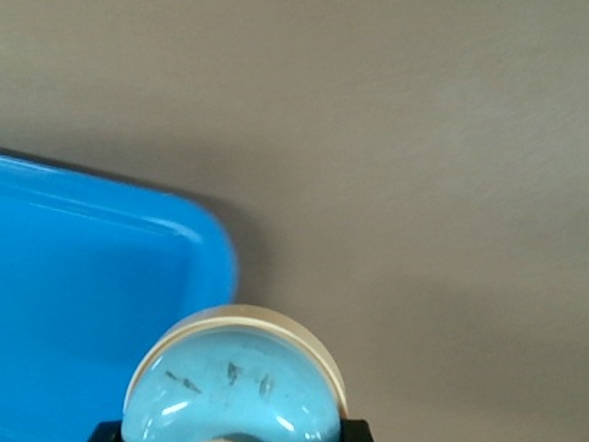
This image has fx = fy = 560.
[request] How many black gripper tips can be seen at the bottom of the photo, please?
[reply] There are two black gripper tips.
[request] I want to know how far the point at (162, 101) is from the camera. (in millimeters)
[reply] 280 mm.
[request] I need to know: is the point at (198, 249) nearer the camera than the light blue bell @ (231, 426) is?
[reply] No.
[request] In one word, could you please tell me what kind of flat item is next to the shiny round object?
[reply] Tray
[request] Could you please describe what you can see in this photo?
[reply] A shiny, light blue round object with a pale golden rim is at the bottom of the view, between dark gripper tips. A bright blue tray is on the left, and the rest of the view is a plain brownish-grey surface.
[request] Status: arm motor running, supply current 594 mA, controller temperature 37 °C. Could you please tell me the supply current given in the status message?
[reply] The supply current is 594 mA.
